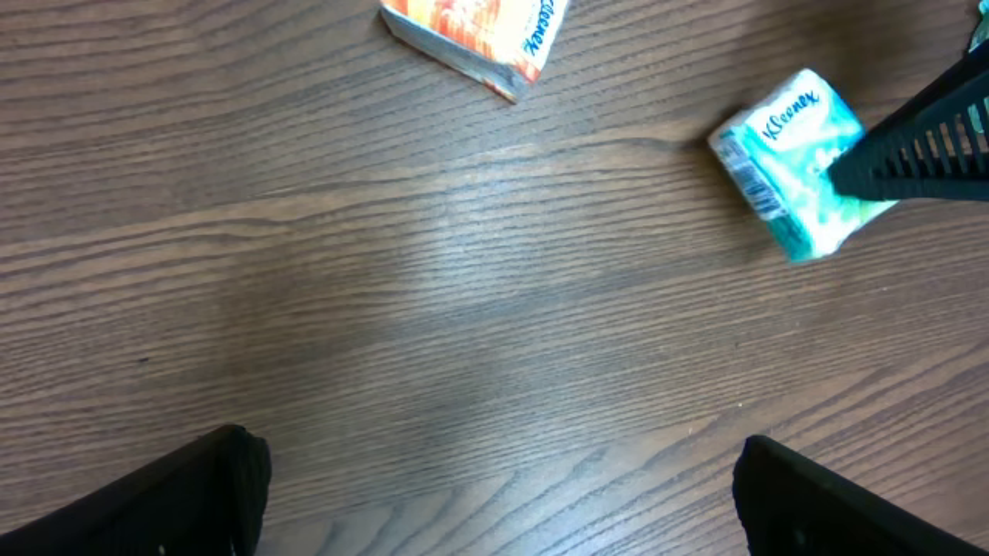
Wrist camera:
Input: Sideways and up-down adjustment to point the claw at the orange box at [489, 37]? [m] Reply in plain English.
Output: Depth aside, aligning with the orange box needs a move of 0.003 metres to the left and 0.071 metres up.
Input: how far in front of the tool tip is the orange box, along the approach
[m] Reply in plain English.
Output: The fingertips would come level with the orange box after a forward move of 0.169 metres.
